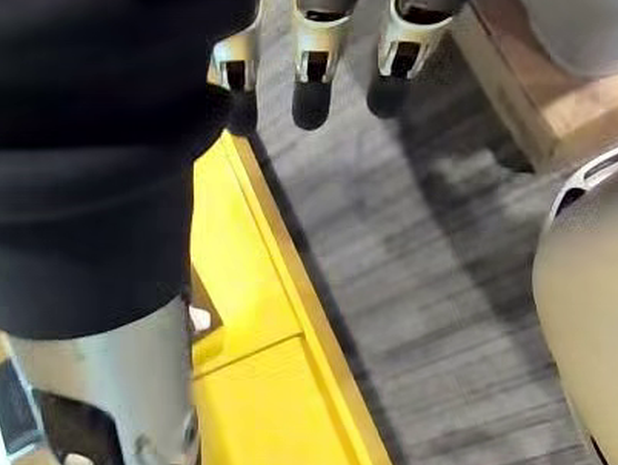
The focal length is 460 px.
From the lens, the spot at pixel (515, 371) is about 586 mm away.
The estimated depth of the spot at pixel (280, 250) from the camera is 467 mm.
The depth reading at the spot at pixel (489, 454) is 587 mm.
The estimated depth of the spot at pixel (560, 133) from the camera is 393 mm.
